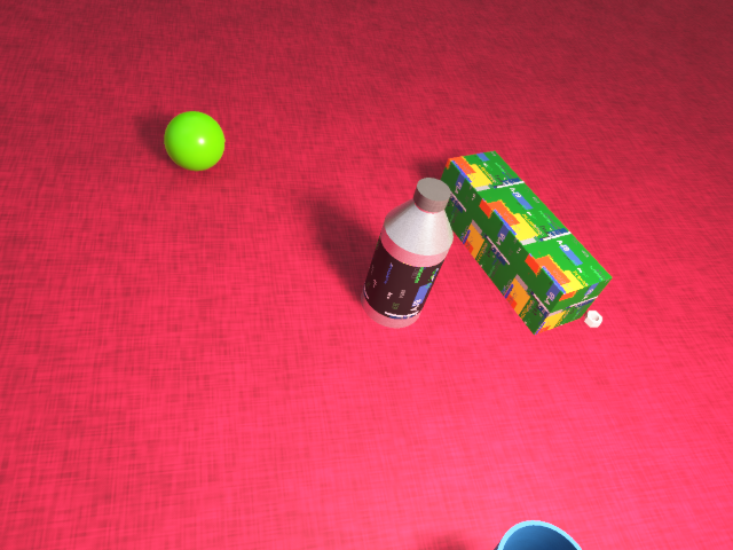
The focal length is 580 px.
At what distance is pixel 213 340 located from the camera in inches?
20.97

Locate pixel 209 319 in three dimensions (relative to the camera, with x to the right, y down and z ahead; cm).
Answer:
(-14.9, 4.2, 54.7)

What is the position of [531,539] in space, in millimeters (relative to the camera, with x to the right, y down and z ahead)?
(113, 181, 395)

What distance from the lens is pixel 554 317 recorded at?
60.6 centimetres

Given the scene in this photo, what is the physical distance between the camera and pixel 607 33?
1.218 metres

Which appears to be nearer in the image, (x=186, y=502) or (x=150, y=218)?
(x=186, y=502)

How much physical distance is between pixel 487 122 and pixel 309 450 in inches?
23.69

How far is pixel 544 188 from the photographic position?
800 millimetres

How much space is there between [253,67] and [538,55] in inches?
21.59

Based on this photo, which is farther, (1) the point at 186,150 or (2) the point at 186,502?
(1) the point at 186,150

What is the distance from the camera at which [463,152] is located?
81.7 centimetres

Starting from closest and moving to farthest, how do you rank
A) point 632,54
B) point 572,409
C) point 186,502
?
point 186,502 → point 572,409 → point 632,54

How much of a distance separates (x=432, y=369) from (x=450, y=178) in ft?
0.790

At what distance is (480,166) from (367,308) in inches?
9.00

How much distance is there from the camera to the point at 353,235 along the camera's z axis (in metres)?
0.662

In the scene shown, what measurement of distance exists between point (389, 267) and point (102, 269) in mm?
279

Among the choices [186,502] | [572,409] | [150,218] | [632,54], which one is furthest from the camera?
[632,54]

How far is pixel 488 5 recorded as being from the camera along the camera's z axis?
118.9 centimetres

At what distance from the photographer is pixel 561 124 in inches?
36.50

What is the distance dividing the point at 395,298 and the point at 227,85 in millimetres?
445

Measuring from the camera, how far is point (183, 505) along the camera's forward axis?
43.4 centimetres

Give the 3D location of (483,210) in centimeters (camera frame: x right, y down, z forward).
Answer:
(13.0, -7.2, 64.1)
